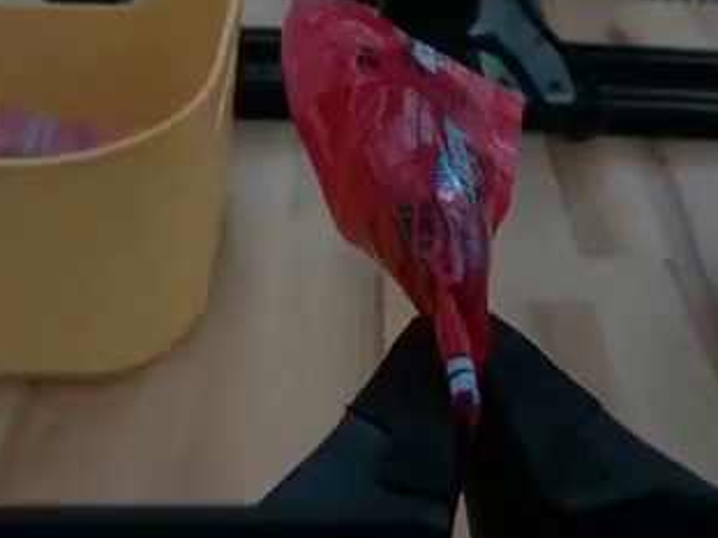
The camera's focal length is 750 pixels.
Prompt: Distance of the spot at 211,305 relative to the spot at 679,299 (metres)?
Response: 0.209 m

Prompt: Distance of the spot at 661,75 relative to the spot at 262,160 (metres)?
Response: 0.250 m

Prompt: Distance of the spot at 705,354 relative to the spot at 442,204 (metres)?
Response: 0.262 m

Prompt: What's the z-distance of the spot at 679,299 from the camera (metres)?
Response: 0.339 m

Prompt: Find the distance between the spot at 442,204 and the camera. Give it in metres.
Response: 0.097 m

